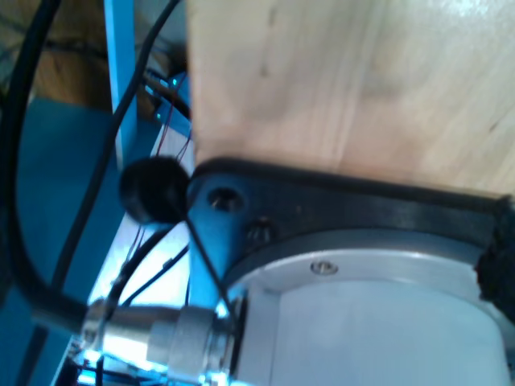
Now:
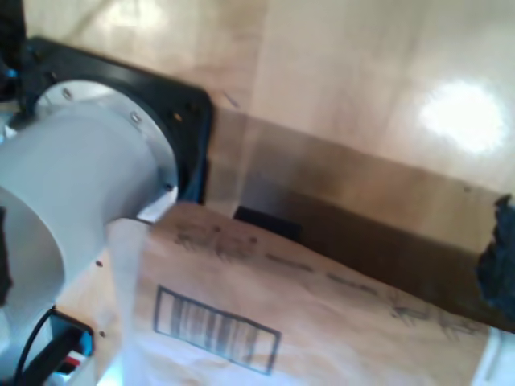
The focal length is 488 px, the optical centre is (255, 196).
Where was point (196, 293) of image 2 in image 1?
out of view
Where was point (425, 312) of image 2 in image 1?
out of view
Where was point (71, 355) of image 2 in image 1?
out of view
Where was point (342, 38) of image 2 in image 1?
out of view
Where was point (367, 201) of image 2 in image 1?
out of view
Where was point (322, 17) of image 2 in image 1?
out of view
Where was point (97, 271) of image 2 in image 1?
out of view
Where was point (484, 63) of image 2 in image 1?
out of view
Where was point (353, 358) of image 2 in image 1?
out of view
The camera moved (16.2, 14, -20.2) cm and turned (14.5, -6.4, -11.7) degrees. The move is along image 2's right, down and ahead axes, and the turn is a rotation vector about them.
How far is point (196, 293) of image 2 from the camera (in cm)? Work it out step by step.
Same point in image 1: out of view, so can't triangulate
Estimated depth ≈ 27.3 cm
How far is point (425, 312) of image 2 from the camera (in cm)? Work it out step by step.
Same point in image 1: out of view, so can't triangulate
Estimated depth ≈ 24.5 cm
